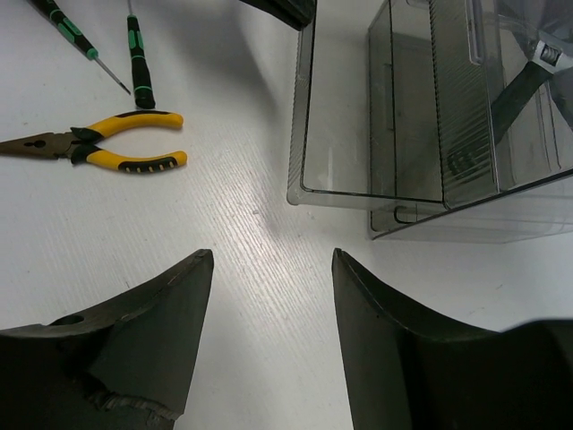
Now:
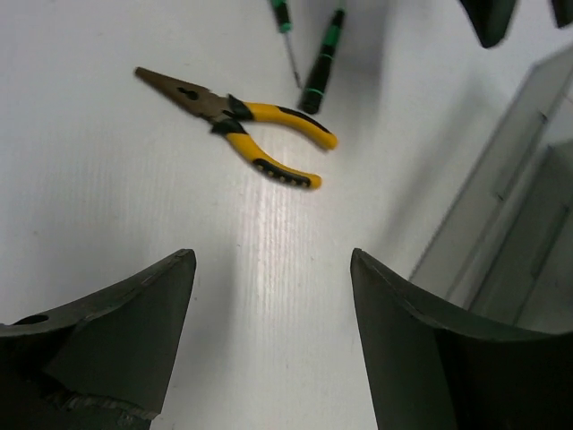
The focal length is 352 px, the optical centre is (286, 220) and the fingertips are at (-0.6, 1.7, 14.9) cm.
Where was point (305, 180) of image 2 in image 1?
[171, 160]
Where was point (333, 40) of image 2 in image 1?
[136, 42]
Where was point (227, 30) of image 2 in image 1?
[45, 80]
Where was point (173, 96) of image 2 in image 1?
[25, 152]
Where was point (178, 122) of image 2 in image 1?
[41, 171]
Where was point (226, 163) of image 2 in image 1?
[98, 182]
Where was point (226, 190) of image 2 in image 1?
[112, 202]
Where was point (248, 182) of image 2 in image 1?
[124, 187]
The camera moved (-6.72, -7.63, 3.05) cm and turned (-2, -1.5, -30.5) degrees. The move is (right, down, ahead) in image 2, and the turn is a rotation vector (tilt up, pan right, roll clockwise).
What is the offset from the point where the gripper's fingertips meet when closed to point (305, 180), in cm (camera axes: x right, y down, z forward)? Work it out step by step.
Same point in image 1: (171, 160)
Lens distortion: small
Without the rotation = (171, 160) rotated by (2, 1.5, 30.5) degrees = (229, 100)
Disparity in y = 100 - 180 = -80 px
Pixels from centre = 100 - 220 = -120 px
Depth = (focal length * move down - pixels from centre * move ahead) / disparity = (352 * (-7.63) - (-120) * 3.05) / (-80) = (-2685.76 - (-366)) / (-80) = -2319.76 / (-80) = 29.0 cm
Right of the camera = (x - centre x) * depth / focal length = (305 - 286) * 29.0 / 352 = 1.6 cm
Down from the camera = (y - centre y) * depth / focal length = (180 - 220) * 29.0 / 352 = -3.3 cm
From the fingertips = (right, down, depth) - fingertips = (1.6, -3.3, 29.0) - (-0.6, 1.7, 14.9) = (2.2, -5.0, 14.1) cm
Between the fingers? no
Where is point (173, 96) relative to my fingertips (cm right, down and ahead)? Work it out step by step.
Same point in image 1: (25, 152)
Lens distortion: small
Without the rotation = (25, 152) rotated by (2, 1.5, 30.5) degrees = (108, 20)
Disparity in y = 20 - 96 = -76 px
Pixels from centre = 20 - 220 = -200 px
Depth = (focal length * move down - pixels from centre * move ahead) / disparity = (352 * (-7.63) - (-200) * 3.05) / (-76) = (-2685.76 - (-610)) / (-76) = -2075.76 / (-76) = 27.3 cm
Right of the camera = (x - centre x) * depth / focal length = (173 - 286) * 27.3 / 352 = -8.8 cm
Down from the camera = (y - centre y) * depth / focal length = (96 - 220) * 27.3 / 352 = -9.6 cm
From the fingertips = (right, down, depth) - fingertips = (-8.8, -9.6, 27.3) - (-0.6, 1.7, 14.9) = (-8.2, -11.3, 12.4) cm
Between the fingers? no
